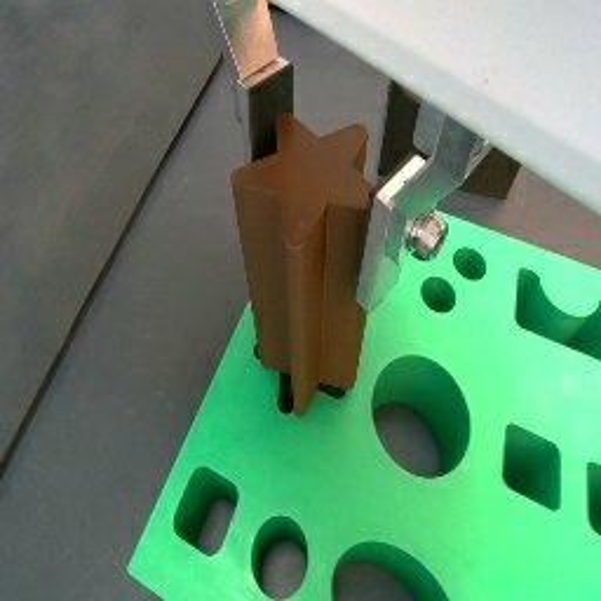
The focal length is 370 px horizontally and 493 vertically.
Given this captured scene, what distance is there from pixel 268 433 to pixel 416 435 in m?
0.106

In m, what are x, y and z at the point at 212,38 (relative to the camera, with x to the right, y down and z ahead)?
(-0.097, -0.239, 0.439)

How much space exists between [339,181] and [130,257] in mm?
246

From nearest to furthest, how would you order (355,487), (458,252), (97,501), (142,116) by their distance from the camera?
(355,487) → (97,501) → (458,252) → (142,116)

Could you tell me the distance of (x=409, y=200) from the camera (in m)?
0.103

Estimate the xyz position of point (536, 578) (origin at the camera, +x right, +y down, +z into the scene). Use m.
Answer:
(0.109, 0.093, 0.163)

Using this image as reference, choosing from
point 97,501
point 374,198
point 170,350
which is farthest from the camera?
point 170,350

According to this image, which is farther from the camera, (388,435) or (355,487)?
(388,435)

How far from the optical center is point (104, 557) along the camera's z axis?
214 mm

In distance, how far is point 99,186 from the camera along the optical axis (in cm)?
31.1

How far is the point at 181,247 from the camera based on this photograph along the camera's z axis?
319 mm

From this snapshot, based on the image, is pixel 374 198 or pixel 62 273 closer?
pixel 374 198

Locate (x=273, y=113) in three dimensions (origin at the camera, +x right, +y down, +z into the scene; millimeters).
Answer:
(-8, -56, 145)

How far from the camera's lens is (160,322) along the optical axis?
28.6 centimetres

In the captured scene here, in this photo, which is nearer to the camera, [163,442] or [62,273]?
[163,442]

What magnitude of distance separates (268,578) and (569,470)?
0.164 meters

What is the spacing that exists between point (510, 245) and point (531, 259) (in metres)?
0.015

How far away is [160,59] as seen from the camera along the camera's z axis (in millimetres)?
379

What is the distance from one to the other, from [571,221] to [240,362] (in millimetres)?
311

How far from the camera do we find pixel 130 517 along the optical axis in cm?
22.3

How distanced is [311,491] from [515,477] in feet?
0.429

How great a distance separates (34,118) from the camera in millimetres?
282

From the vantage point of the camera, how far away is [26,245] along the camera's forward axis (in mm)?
265
